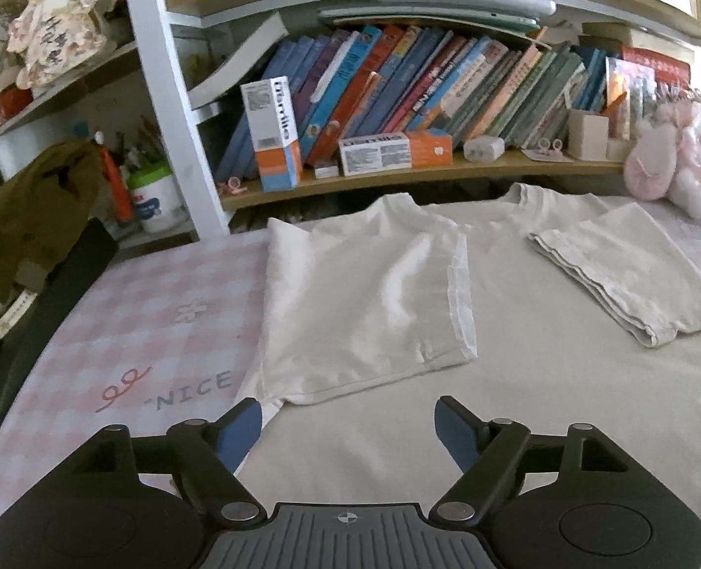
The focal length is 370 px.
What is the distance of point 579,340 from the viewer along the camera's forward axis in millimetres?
228

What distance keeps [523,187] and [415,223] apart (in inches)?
6.03

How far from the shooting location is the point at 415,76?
1.438 feet

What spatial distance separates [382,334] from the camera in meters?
0.27

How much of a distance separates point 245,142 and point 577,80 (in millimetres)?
514

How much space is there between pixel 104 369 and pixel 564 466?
1.165 feet

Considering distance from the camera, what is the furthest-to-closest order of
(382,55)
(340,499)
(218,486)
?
1. (382,55)
2. (340,499)
3. (218,486)

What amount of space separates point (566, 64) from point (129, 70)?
74.1 centimetres

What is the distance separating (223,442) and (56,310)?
0.43 meters

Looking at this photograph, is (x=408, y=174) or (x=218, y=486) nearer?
(x=218, y=486)

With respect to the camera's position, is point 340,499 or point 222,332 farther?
point 222,332

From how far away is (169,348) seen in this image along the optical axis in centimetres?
29.4

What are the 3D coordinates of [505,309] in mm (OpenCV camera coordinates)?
(120, 18, 268)

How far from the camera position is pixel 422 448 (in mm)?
185

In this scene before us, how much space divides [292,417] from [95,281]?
41.1 centimetres

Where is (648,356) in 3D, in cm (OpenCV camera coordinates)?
(21.8, 4.7, 20.0)

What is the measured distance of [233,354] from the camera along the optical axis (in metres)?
0.27

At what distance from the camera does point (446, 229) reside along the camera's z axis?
14.68 inches

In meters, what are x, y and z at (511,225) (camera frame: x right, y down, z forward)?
(0.172, -0.066, 0.366)

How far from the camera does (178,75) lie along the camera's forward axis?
35.4cm

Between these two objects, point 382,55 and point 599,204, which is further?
point 382,55

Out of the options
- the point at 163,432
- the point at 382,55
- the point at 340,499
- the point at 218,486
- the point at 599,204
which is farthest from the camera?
the point at 382,55

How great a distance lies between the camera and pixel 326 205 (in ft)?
1.81
